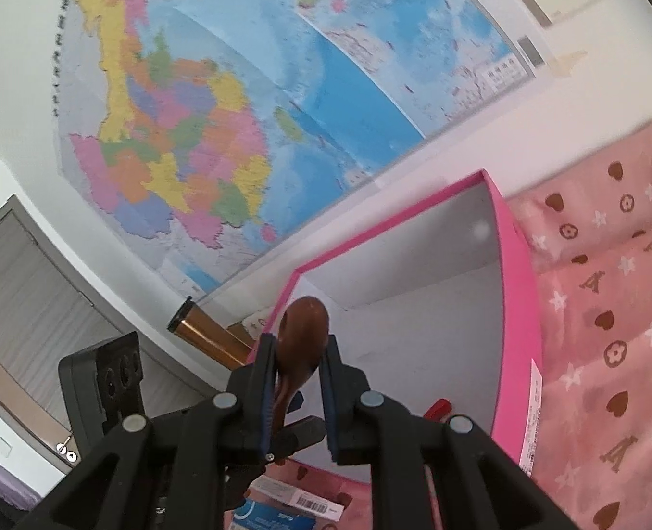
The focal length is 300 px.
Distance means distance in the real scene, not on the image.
Measure the straight-line distance from the point at (150, 407) to the point at (314, 50). No need to be exact.
158 centimeters
Measure the straight-line distance from the point at (191, 236) to the point at (124, 173). No need to be exact.
20 centimeters
Measure the straight-line distance from the point at (495, 409) to the point at (389, 226). No need to be exact.
23 centimeters
Please tell me the depth of the point at (191, 236) as seen from the camera. No need to be exact.
54 centimeters
Order the point at (55, 196) and the point at (124, 173) by distance to the camera: which is closest?
The point at (124, 173)
depth of the point at (495, 409)
No need to be exact.
10 centimeters
For this image, determine the depth of the point at (389, 226). No need to be exact.
30 centimeters
how about the point at (314, 50), is it farther than 10 centimeters from the camera
Yep
